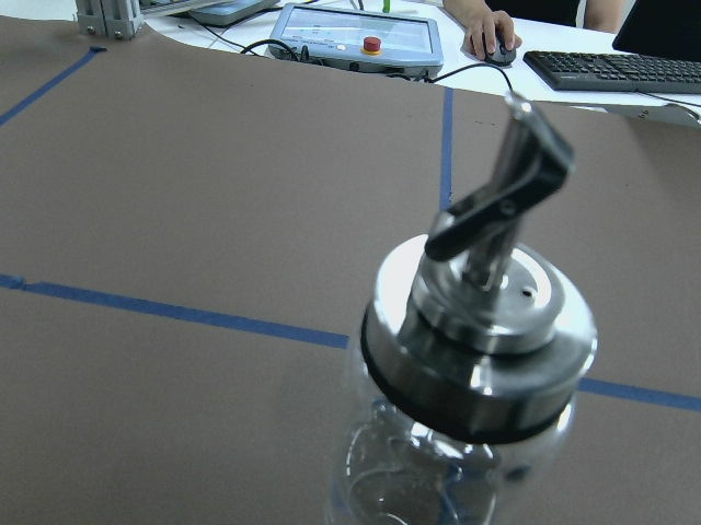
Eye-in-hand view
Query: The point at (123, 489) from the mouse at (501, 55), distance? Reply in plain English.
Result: The distance is about 36.8 in.
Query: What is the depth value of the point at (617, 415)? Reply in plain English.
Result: It's about 11.6 in away.
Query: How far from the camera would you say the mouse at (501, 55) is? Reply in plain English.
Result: Estimated at 36.8 in.
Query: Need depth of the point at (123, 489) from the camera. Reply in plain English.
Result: The depth is 9.2 in.
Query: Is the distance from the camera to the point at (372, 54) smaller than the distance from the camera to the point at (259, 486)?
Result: No
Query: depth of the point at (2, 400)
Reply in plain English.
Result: Approximately 10.2 in.
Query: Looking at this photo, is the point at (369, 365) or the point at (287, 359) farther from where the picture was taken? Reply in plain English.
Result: Probably the point at (287, 359).
